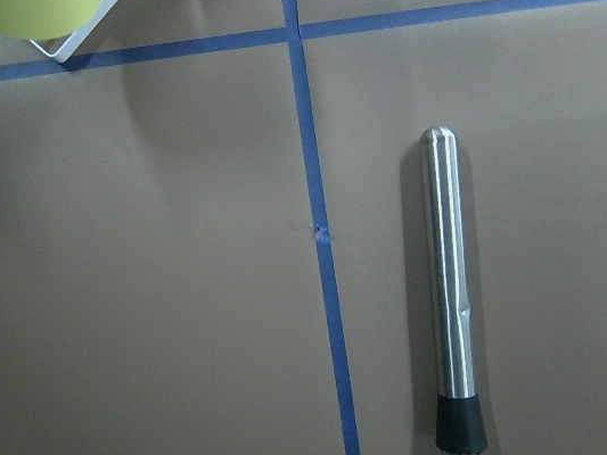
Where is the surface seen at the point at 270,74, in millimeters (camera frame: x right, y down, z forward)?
(-22, -102, 351)

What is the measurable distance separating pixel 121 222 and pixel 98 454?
156 mm

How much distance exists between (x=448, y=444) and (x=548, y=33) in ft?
0.920

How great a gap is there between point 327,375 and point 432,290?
0.090 metres

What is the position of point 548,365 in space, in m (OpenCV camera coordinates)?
(0.166, 0.094, 0.367)

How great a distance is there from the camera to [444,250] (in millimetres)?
347

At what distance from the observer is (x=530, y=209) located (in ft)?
1.193

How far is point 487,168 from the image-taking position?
14.22 inches

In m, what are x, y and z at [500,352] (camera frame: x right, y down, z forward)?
(0.133, 0.084, 0.365)

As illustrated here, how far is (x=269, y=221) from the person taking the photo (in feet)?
1.157

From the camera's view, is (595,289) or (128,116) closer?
(128,116)

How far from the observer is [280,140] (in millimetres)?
352

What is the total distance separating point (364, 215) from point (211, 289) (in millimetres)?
114

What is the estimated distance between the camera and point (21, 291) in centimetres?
34.3

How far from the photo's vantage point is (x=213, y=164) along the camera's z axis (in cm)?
34.9

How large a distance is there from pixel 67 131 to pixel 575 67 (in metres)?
0.342

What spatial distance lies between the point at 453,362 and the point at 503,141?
151 mm

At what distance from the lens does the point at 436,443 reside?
13.89 inches

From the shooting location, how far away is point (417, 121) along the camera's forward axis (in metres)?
0.358

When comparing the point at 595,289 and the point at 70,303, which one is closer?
the point at 70,303
